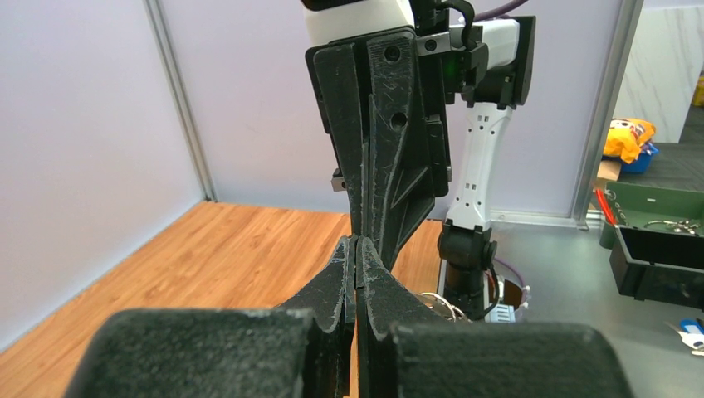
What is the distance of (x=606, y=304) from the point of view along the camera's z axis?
60.3 centimetres

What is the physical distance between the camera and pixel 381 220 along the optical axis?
0.172m

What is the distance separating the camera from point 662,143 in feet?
11.048

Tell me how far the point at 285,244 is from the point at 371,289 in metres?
0.766

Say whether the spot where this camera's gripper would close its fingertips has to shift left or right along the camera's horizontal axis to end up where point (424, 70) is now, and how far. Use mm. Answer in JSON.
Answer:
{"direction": "right", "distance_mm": 38}

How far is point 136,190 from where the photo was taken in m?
0.872

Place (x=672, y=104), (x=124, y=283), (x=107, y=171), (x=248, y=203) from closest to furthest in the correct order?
(x=124, y=283), (x=107, y=171), (x=248, y=203), (x=672, y=104)

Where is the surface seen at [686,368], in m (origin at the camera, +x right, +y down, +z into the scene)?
(0.455, 0.231, 0.495)

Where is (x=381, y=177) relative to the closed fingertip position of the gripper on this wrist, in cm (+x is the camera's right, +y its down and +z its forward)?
(1.3, -2.9, 2.7)

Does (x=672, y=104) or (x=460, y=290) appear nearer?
(x=460, y=290)

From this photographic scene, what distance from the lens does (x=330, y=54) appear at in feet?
0.587

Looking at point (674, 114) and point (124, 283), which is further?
point (674, 114)

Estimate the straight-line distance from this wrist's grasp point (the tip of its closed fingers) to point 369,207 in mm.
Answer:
30

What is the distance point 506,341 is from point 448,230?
56.5cm

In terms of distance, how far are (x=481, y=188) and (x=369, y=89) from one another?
0.413 meters

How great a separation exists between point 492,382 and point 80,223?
0.932 m

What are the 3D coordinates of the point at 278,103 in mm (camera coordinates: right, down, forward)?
(-204, -253, 915)

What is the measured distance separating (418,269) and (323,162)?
0.403 meters

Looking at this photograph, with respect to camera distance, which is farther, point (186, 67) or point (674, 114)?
point (674, 114)

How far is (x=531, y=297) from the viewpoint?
63.4 centimetres

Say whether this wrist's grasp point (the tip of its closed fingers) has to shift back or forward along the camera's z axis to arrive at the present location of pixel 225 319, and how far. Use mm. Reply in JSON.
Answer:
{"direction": "back", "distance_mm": 115}

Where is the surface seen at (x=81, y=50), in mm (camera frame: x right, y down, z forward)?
(-565, -309, 725)

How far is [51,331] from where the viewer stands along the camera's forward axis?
0.644m

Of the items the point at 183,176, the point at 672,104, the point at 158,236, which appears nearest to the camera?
the point at 158,236

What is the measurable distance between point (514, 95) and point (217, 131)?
797 millimetres

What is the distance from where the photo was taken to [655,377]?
485 mm

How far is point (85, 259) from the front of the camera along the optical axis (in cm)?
75.9
